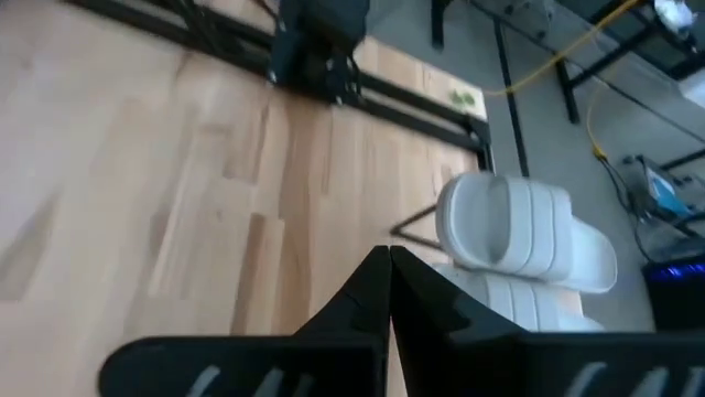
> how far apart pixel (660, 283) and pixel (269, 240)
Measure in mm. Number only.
2942
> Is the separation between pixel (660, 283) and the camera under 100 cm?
No
